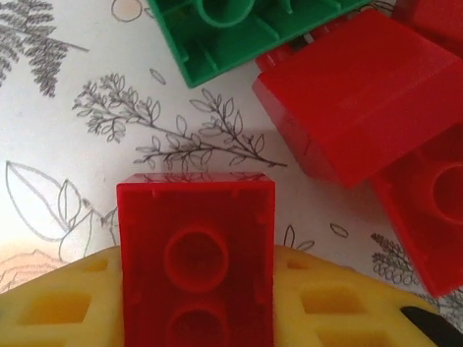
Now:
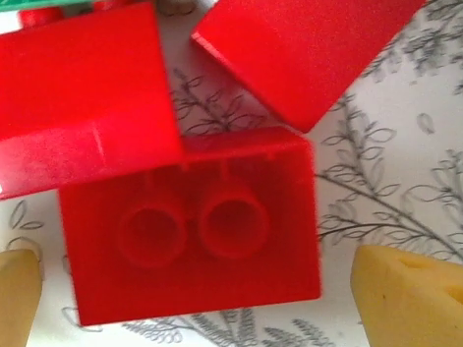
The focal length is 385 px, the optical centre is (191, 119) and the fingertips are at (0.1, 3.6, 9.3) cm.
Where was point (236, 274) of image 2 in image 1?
out of view
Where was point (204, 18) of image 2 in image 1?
[416, 6]
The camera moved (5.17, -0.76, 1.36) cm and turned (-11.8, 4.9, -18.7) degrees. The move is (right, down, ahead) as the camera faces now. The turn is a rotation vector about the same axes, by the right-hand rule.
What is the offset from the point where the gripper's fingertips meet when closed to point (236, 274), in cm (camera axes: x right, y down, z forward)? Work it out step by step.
In image 1: out of view, so can't triangulate
Estimated depth ≈ 7.3 cm
Right of the camera = (x - centre x) * depth / focal length = (236 - 191) * 7.3 / 385 = 0.9 cm
Down from the camera = (y - centre y) * depth / focal length = (274 - 119) * 7.3 / 385 = 2.9 cm
From the fingertips = (right, down, depth) - fingertips = (0.9, 2.9, 7.3) - (0.1, 3.6, 9.3) = (0.8, -0.7, -2.0) cm
If I closed now, would that point be between the fingertips? maybe
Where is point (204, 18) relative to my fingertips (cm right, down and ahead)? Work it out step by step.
In image 1: (416, 6)
Lens distortion: small
Without the rotation = (416, 6) rotated by (11.8, -4.9, 18.7) degrees = (424, 0)
Disparity in x = 424 - 204 = 220 px
Pixels from centre = 424 - 191 = 233 px
Depth = (focal length * move right - pixels from centre * move ahead) / disparity = (385 * 5.17 - 233 * 1.36) / 220 = (1990.45 - 316.88) / 220 = 1673.57 / 220 = 7.6 cm
Right of the camera = (x - centre x) * depth / focal length = (204 - 191) * 7.6 / 385 = 0.3 cm
Down from the camera = (y - centre y) * depth / focal length = (18 - 119) * 7.6 / 385 = -2.0 cm
From the fingertips = (right, down, depth) - fingertips = (0.3, -2.0, 7.6) - (0.1, 3.6, 9.3) = (0.2, -5.6, -1.7) cm
If I closed now, would that point be between the fingertips? no
